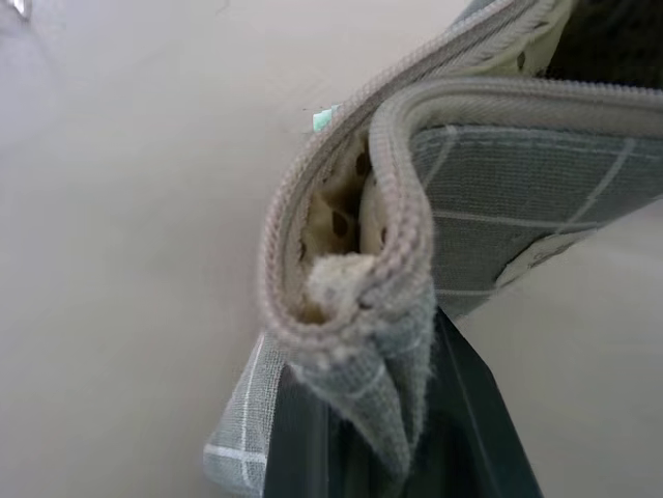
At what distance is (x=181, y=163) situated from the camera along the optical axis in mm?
225

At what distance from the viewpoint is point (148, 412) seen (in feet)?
0.425

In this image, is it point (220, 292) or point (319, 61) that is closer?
point (220, 292)

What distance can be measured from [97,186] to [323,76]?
17.9 cm

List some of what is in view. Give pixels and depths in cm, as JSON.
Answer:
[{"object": "grey plaid pouch", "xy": [497, 197], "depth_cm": 7.6}]

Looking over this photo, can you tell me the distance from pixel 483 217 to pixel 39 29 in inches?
17.65

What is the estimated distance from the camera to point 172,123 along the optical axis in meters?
0.254

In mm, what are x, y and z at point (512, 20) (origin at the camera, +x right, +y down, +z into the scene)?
(29, -38, 67)

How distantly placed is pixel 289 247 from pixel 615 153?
0.054 meters

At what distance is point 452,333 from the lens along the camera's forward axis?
0.069m

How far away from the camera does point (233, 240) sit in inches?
7.29

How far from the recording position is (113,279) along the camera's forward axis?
167 millimetres

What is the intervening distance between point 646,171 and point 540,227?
21 mm

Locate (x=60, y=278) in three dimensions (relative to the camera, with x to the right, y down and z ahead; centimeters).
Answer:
(-11.2, 1.1, 16.7)

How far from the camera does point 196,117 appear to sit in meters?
0.260

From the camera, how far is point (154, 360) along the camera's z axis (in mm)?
143

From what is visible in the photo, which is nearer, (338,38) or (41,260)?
(41,260)

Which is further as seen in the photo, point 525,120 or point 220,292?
point 220,292
